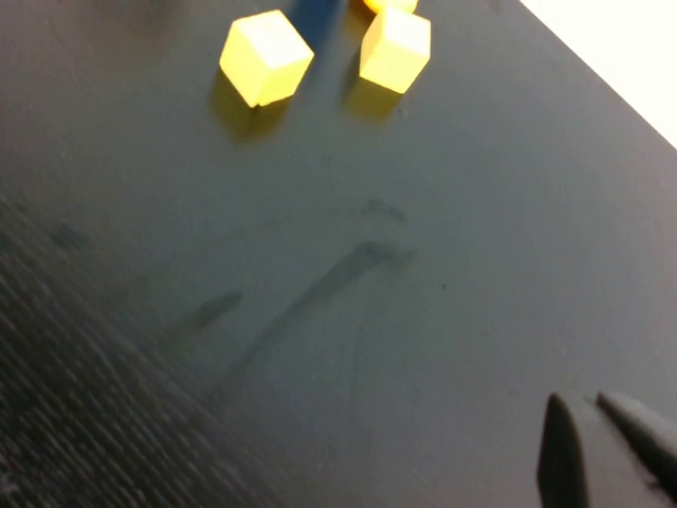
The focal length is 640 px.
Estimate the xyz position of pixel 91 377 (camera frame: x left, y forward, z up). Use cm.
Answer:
(10.4, 28.0, -5.0)

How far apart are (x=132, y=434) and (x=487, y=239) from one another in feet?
0.860

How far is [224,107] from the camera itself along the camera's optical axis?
0.380 m

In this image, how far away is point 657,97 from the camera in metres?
0.606

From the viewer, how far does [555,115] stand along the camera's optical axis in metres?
0.543

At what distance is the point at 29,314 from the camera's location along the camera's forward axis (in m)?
0.280

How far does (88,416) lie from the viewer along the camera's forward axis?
0.894ft

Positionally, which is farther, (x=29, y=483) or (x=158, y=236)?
(x=158, y=236)

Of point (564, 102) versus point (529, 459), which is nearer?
point (529, 459)

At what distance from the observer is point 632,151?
570mm

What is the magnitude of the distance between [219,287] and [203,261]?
0.62 inches

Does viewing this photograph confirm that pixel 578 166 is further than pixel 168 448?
Yes

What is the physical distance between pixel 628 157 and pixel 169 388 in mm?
456

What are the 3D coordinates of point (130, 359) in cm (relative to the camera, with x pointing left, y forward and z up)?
(9.0, 29.0, -4.4)

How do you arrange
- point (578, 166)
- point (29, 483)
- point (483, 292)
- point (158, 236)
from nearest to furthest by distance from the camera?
point (29, 483) < point (158, 236) < point (483, 292) < point (578, 166)

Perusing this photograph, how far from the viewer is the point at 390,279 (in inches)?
14.91

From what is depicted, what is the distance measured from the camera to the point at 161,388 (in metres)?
0.290

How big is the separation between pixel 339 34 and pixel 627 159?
0.924 feet

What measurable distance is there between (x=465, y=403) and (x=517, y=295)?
0.312 feet

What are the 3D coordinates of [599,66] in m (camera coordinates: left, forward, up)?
(-0.256, 0.615, 0.187)

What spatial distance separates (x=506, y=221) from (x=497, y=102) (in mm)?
117

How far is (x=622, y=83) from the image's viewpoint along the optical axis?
613 millimetres

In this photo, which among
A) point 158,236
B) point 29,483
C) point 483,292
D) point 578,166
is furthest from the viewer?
point 578,166
